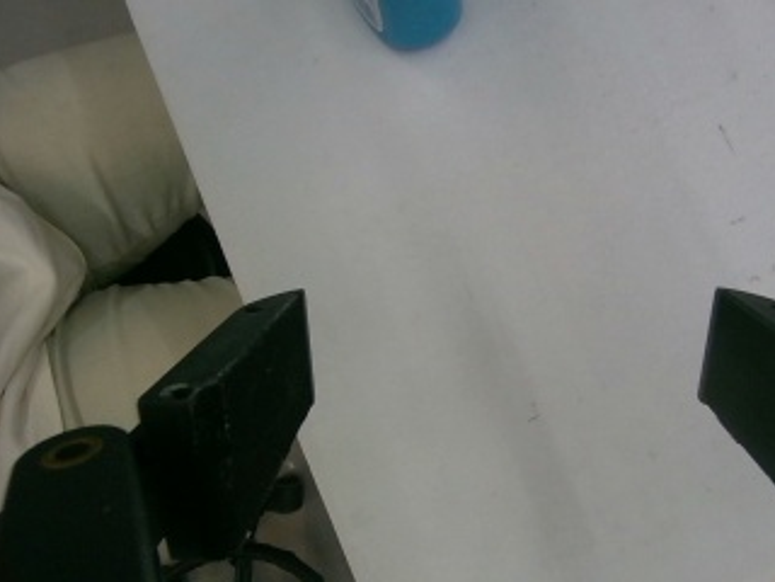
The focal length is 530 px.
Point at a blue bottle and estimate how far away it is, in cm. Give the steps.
Pixel: (422, 30)
Edge pixels: (369, 25), (454, 25)
Apparent size = 454 - 369 = 85 px
Real size ≈ 4.0 cm
Depth = focal length × real size / apparent size = 530 × 4.0 / 85 = 24.9 cm
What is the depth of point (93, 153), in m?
0.402
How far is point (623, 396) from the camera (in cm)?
23.4
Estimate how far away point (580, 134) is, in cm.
25.0
